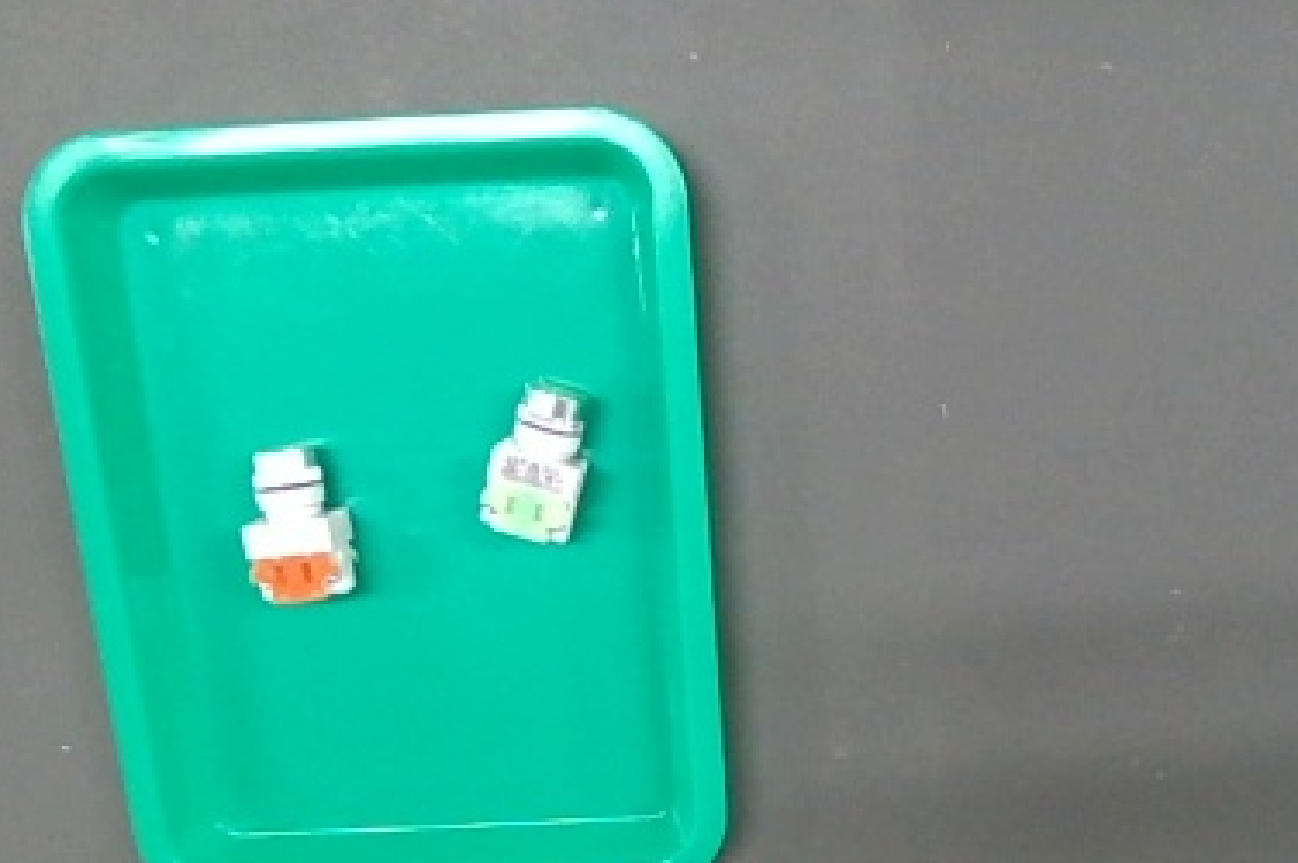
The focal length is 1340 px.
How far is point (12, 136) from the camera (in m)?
0.540
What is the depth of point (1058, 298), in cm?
56.0
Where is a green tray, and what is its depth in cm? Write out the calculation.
Pixel: (485, 726)
Edges: (77, 532), (707, 490)
Apparent size = sqrt((707 - 77)^2 + (532 - 490)^2) = 631 px
True size: about 26.4 cm
Depth = focal length * true size / apparent size = 1340 * 26.4 / 631 = 56.1 cm
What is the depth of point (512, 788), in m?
0.612
